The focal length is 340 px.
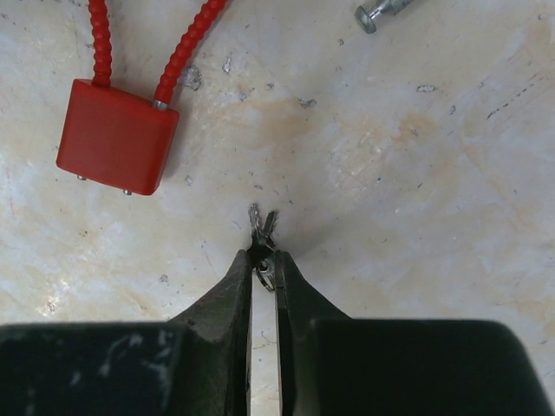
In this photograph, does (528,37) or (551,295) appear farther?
(551,295)

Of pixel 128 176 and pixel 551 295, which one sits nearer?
pixel 128 176

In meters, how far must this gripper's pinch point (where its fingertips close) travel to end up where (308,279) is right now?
0.02

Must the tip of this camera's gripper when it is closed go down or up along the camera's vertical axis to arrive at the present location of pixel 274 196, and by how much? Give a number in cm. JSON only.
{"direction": "up", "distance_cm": 2.6}

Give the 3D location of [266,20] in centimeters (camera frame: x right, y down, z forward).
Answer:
(-0.4, -6.4, 11.3)

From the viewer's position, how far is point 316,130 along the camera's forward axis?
0.13 meters

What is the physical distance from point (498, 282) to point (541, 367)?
6.4 cm

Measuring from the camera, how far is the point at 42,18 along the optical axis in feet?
0.38

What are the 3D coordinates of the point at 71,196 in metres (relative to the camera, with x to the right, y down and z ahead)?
(-0.087, -0.006, 0.142)

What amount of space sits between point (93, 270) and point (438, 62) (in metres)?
0.17

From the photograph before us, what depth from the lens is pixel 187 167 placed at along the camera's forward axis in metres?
0.14

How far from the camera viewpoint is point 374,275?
155 mm

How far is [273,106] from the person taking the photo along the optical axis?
125 mm

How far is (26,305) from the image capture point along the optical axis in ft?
0.55

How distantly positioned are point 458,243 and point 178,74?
13.1cm

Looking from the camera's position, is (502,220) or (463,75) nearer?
(463,75)

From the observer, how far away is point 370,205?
0.14 metres

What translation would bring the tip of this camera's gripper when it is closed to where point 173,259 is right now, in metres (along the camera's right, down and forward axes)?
(-0.043, 0.002, 0.005)

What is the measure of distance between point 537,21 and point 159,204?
152 millimetres

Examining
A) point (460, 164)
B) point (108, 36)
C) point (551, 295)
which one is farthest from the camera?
point (551, 295)

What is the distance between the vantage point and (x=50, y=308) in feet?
0.55

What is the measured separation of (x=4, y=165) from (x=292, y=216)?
0.12 meters

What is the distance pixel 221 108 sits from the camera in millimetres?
126

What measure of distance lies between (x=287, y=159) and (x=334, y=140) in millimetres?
19

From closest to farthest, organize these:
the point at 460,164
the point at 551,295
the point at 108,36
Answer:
the point at 108,36, the point at 460,164, the point at 551,295

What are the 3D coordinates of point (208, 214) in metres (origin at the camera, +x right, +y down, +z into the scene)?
(-0.029, 0.002, 0.144)

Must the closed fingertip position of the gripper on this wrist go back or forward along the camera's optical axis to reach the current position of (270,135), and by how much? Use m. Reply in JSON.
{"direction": "back", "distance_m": 0.019}
